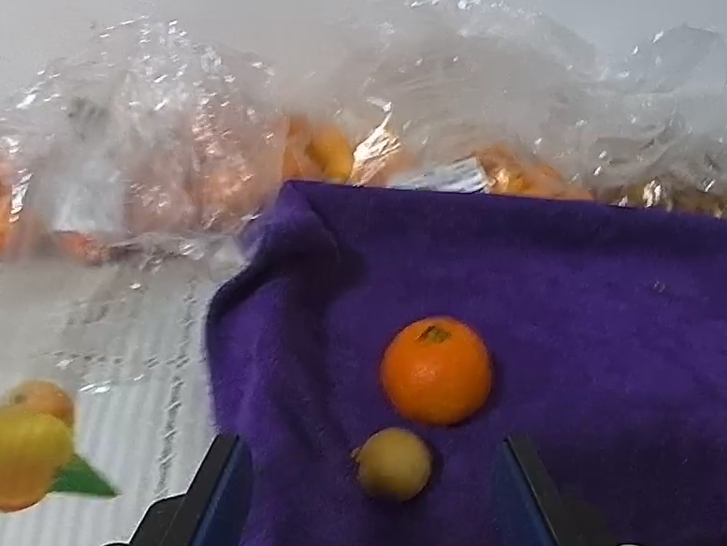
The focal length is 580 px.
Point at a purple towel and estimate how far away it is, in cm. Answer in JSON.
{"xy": [617, 327], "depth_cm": 28.0}
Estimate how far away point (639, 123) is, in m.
0.34
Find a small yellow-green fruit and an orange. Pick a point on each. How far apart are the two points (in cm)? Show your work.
Small yellow-green fruit: pixel (394, 463), depth ≈ 18.9 cm
Orange: pixel (436, 371), depth ≈ 20.8 cm
Offset across the image ≈ 3.3 cm
Depth offset = 20.8 - 18.9 = 1.9 cm
Straight-line distance = √(offset across the image² + depth offset²) = √(3.3² + 1.9²) = 3.8 cm
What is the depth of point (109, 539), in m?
0.18
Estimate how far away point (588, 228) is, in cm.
31.3
